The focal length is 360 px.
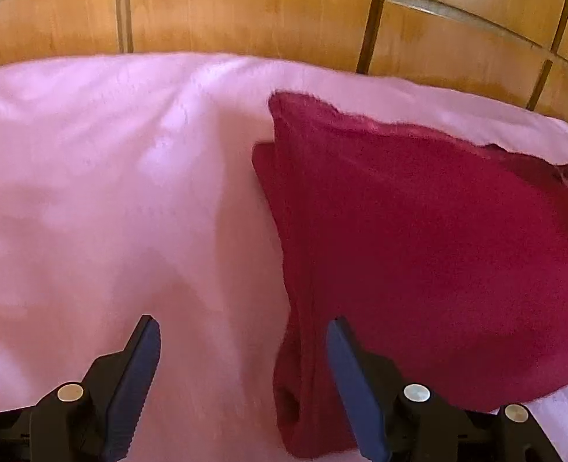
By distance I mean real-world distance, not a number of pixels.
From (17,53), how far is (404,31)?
0.64m

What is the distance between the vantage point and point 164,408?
0.469ft

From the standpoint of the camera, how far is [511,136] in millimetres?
422

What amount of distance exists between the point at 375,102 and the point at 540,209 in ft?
0.76

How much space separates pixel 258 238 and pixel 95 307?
106mm

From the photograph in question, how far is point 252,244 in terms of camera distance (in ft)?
0.72

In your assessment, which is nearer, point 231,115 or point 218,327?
point 218,327

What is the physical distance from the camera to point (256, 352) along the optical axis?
171mm

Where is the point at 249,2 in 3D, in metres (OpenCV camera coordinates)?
(-0.043, -0.337, 0.454)

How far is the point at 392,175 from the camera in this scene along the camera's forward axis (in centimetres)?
22.6

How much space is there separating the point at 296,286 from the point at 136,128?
0.719 feet

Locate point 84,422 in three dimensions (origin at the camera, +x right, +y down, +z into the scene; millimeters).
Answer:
(-43, 43, 63)

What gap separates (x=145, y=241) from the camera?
0.688 feet

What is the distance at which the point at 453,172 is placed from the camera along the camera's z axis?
0.793ft

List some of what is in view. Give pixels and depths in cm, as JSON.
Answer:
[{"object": "pink quilted bedspread", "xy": [12, 225], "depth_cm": 20.3}]

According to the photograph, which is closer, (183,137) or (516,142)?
(183,137)

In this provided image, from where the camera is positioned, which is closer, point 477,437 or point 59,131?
point 477,437

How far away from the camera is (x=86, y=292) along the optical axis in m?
0.18
